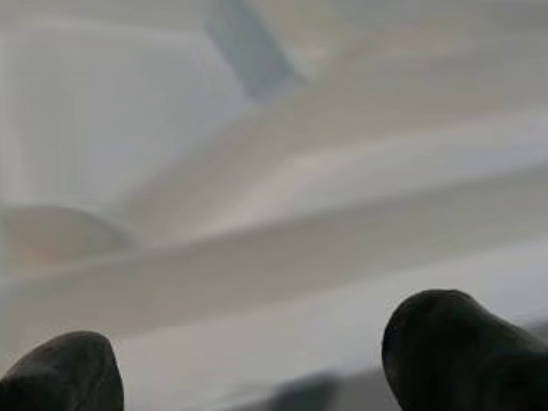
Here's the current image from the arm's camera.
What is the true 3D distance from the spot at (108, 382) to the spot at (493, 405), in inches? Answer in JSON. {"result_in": 1.9}
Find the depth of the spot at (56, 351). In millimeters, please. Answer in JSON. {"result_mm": 86}
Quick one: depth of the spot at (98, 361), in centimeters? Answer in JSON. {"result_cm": 8.8}
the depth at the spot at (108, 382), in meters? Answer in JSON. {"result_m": 0.088}
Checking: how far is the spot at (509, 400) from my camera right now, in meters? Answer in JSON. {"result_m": 0.074}
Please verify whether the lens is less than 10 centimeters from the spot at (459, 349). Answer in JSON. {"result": true}
